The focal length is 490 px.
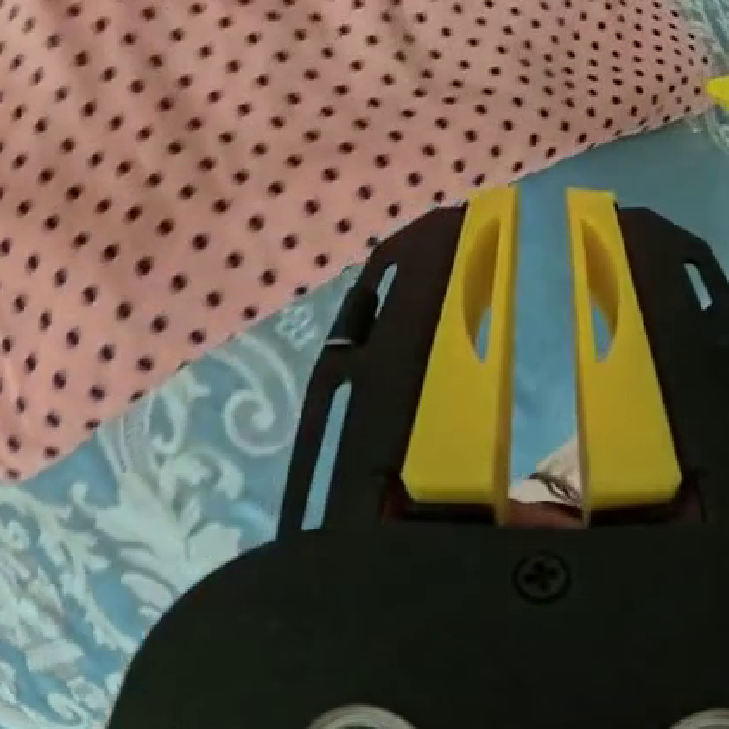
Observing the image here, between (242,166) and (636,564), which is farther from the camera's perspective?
(242,166)

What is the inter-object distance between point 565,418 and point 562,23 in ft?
0.935

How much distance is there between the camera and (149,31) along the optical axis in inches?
8.61

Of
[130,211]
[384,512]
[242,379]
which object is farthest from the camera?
[242,379]

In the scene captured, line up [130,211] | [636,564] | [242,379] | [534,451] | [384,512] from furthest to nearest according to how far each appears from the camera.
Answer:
[534,451], [242,379], [130,211], [384,512], [636,564]

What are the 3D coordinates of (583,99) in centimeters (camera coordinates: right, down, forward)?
(14.0, -17.5, 26.5)

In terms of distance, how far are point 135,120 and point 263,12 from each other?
0.306 ft

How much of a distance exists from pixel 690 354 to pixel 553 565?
0.144 ft

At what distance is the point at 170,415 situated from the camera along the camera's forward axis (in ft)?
0.823

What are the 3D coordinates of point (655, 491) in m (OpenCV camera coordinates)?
(0.039, 0.021, 0.061)

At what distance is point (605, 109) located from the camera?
0.268 meters

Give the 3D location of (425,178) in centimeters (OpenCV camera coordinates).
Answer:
(2.9, -9.6, 24.1)

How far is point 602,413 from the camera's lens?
0.230ft

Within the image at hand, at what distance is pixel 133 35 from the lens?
0.216 meters

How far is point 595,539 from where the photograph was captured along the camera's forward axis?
5.4 cm

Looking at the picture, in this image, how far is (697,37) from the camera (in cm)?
28.6

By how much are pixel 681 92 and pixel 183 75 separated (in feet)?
1.188

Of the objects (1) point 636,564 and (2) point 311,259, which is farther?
(2) point 311,259

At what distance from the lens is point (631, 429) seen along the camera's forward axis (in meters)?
0.067

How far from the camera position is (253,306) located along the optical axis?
9.24 inches

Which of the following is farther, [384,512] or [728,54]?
[728,54]

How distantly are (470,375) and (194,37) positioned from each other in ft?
0.826

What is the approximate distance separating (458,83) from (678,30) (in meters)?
0.237
